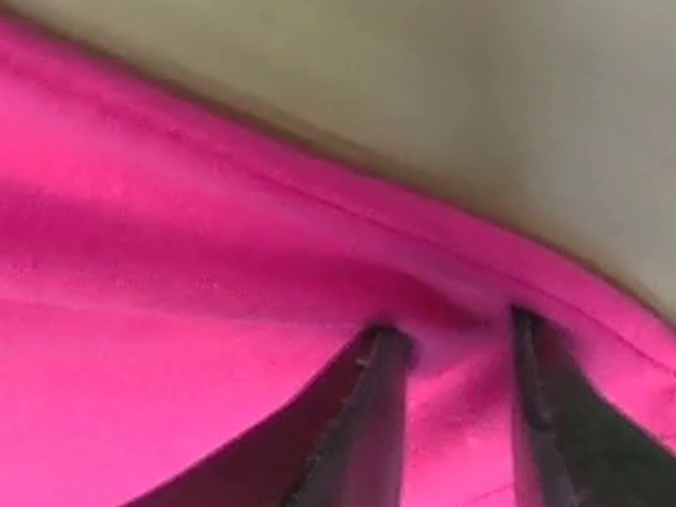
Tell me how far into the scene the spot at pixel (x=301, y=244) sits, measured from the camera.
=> It's about 137 millimeters away.
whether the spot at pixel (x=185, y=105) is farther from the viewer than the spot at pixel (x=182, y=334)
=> no
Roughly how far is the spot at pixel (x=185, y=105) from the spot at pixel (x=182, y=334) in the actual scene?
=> I get 43 millimeters.
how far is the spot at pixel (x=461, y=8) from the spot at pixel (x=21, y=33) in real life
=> 49 millimeters
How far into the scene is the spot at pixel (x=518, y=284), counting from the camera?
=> About 142 millimeters.
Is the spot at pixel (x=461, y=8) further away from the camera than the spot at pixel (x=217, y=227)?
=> no
